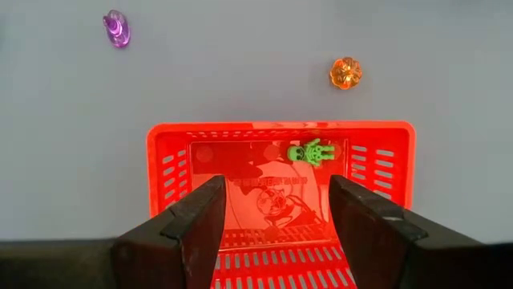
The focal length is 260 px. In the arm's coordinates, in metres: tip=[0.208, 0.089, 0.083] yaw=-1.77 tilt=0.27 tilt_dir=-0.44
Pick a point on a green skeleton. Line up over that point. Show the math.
Green skeleton: at (310, 155)
Where the gripper would land: (261, 157)
Error right in the picture ≈ 0.035 m
Error up in the picture ≈ 0.002 m
Picture right, in the arm's axes = (cos(yaw), sin(yaw)) = (cos(-1.77), sin(-1.77)) = (-0.198, -0.980)
Picture up, in the arm's axes = (-sin(yaw), cos(yaw)) = (0.980, -0.198)
Move = error right · picture right + error up · picture up = 0.035 · (-0.198, -0.980) + 0.002 · (0.980, -0.198) = (-0.005, -0.035) m
New position = tip + move = (0.208, 0.089) + (-0.005, -0.035) = (0.203, 0.054) m
Length of the move = √((-0.005)² + (-0.035)²) = 0.035 m
Lined up before moving (within 0.02 m)? 0.035 ≥ 0.02, so no
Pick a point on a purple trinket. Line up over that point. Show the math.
Purple trinket: at (115, 20)
Where the gripper would land: (261, 157)
Error right in the picture ≈ -0.102 m
Error up in the picture ≈ 0.095 m
Picture right, in the arm's axes = (cos(yaw), sin(yaw)) = (cos(-1.77), sin(-1.77)) = (-0.198, -0.980)
Picture up, in the arm's axes = (-sin(yaw), cos(yaw)) = (0.980, -0.198)
Move = error right · picture right + error up · picture up = -0.102 · (-0.198, -0.980) + 0.095 · (0.980, -0.198) = (0.113, 0.081) m
New position = tip + move = (0.208, 0.089) + (0.113, 0.081) = (0.321, 0.170) m
Length of the move = √(0.113² + 0.081²) = 0.139 m
Lined up before moving (within 0.02 m)? 0.139 ≥ 0.02, so no
